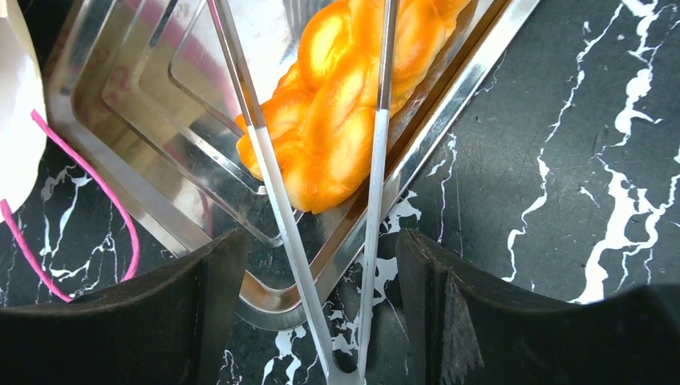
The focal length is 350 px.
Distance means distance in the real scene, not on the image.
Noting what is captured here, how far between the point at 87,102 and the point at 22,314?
264 mm

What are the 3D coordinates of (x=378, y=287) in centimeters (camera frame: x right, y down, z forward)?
(2.1, 5.0, 18.9)

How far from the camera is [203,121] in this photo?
22.0 centimetres

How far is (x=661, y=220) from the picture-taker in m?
0.150

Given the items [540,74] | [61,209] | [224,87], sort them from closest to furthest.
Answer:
1. [540,74]
2. [224,87]
3. [61,209]

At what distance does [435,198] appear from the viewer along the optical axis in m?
0.179

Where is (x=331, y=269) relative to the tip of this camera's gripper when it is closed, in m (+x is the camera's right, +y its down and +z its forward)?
(0.003, 0.023, 0.042)

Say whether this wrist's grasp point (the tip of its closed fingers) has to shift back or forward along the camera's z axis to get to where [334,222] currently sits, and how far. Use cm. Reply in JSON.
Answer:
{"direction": "forward", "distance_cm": 4.5}

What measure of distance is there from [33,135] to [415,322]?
247 millimetres

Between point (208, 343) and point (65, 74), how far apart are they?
0.253 meters

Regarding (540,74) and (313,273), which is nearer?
(540,74)

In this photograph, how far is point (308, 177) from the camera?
170 mm

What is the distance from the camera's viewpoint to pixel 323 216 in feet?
0.645

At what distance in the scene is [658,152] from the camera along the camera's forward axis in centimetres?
15.0

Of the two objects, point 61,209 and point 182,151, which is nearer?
point 182,151

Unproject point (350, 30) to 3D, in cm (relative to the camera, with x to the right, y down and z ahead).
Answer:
(0.5, -7.6, 15.9)

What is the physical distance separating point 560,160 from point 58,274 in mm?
343

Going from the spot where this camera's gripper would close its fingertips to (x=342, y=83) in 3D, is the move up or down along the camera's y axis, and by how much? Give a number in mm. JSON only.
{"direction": "up", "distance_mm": 69}

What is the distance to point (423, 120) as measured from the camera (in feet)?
0.574

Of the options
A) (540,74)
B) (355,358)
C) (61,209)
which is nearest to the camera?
(540,74)

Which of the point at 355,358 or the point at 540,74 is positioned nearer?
the point at 540,74

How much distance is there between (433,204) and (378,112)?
56 millimetres

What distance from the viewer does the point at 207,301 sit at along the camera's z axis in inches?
3.96

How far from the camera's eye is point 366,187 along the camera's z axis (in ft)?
0.612

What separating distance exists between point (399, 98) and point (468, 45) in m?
0.045

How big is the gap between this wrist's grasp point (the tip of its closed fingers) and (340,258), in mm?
46

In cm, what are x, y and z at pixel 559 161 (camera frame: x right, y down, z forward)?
(10.3, -1.6, 16.2)
